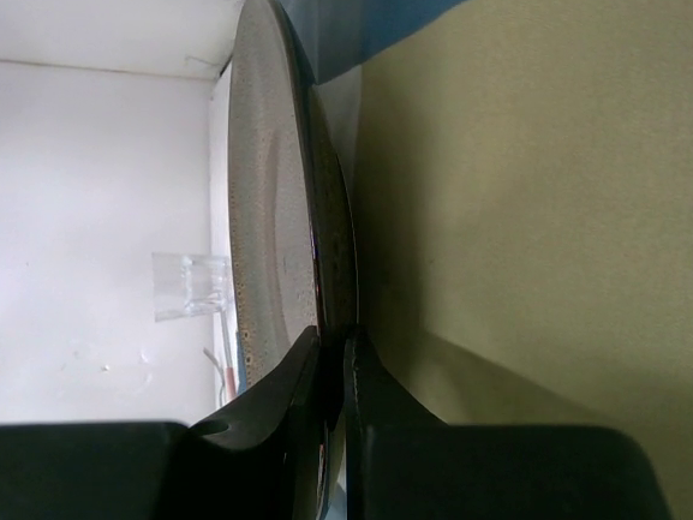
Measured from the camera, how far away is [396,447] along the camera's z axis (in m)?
0.032

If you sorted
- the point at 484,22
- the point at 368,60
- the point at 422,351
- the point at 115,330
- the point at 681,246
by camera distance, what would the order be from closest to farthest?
the point at 681,246
the point at 484,22
the point at 422,351
the point at 368,60
the point at 115,330

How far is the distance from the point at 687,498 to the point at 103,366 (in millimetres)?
852

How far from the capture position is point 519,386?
110 millimetres

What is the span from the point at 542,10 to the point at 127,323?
0.804 metres

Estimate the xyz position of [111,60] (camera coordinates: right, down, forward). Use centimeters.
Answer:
(-31.7, -26.8, 64.6)

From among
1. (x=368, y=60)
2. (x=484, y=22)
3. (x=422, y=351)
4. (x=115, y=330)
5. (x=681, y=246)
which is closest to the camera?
(x=681, y=246)

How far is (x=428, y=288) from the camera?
148 millimetres

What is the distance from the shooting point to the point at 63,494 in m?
0.031

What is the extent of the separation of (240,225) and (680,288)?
0.763 feet

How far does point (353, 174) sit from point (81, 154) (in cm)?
66.3

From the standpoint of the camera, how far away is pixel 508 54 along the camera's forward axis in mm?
111

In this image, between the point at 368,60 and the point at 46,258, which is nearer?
the point at 368,60

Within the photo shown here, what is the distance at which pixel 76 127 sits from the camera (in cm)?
70.6

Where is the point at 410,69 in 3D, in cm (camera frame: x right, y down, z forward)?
(2.1, -6.2, 15.4)

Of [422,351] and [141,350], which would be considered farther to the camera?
[141,350]

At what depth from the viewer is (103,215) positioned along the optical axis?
2.428ft

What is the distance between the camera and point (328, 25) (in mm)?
224

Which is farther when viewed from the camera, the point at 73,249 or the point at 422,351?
the point at 73,249

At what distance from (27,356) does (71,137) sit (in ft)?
1.135

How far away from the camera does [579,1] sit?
3.62 inches

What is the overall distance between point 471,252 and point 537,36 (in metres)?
0.053

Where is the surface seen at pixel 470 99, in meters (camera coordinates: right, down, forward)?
(0.033, -0.042, 0.125)
